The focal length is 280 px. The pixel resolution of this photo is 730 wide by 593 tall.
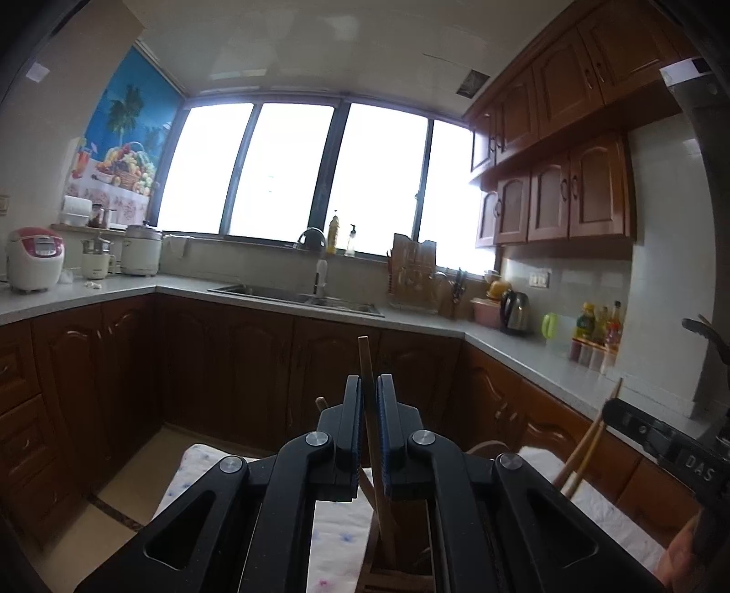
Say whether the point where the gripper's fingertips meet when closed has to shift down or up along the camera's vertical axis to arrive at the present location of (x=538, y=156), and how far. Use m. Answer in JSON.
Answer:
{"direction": "up", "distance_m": 0.737}

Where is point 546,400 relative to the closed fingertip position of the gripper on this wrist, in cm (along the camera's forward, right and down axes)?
(40.4, 42.0, 17.4)

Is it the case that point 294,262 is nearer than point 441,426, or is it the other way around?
point 441,426

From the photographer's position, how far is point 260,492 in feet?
0.204

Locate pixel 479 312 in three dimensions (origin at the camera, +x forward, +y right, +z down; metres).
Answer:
(1.414, 0.605, 0.015)

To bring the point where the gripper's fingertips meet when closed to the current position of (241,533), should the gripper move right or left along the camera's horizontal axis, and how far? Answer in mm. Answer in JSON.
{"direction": "left", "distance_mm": 31}

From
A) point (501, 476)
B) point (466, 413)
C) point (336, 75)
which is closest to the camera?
point (501, 476)

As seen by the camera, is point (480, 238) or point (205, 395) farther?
point (480, 238)

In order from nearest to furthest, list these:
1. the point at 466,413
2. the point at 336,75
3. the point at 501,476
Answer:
the point at 501,476 → the point at 466,413 → the point at 336,75

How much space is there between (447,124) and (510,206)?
2.795 feet

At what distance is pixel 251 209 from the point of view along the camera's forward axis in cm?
162.6

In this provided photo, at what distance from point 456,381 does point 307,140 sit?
65.98 inches

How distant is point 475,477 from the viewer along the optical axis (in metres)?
0.066

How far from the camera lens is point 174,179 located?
5.173ft

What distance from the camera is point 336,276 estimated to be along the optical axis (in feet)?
5.034

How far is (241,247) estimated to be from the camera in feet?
5.019

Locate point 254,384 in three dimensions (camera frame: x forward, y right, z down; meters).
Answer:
(1.061, -0.441, 0.302)

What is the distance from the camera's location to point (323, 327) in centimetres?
104.6

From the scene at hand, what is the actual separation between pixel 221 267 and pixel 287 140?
943 mm

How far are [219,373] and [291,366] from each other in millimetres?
323

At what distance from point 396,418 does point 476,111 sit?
6.575 ft

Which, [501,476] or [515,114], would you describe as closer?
[501,476]

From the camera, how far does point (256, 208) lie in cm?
162.7

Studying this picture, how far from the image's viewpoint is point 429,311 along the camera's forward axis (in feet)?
4.628

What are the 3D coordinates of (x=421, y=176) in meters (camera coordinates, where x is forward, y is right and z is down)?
(1.637, 0.361, -0.845)

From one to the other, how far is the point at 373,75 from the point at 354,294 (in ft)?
4.494

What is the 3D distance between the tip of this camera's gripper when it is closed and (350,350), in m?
0.931
